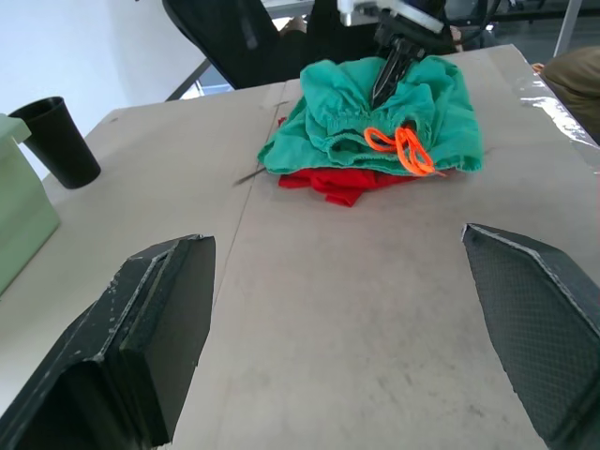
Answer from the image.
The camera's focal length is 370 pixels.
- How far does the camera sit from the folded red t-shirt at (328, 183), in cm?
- 41.8 centimeters
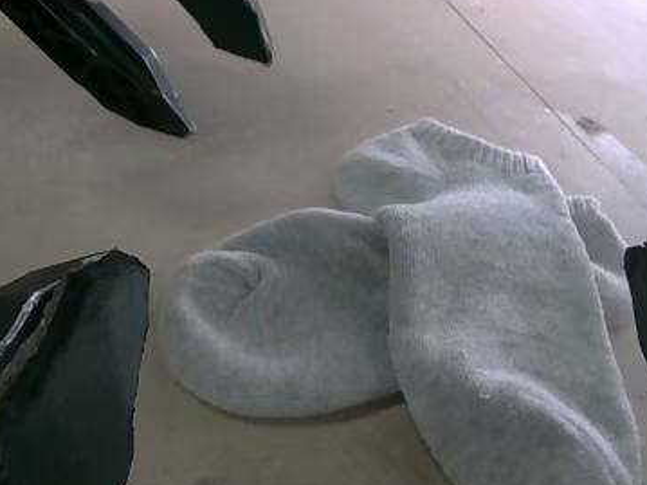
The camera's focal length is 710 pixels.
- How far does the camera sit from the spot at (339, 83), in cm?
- 34.1 centimeters
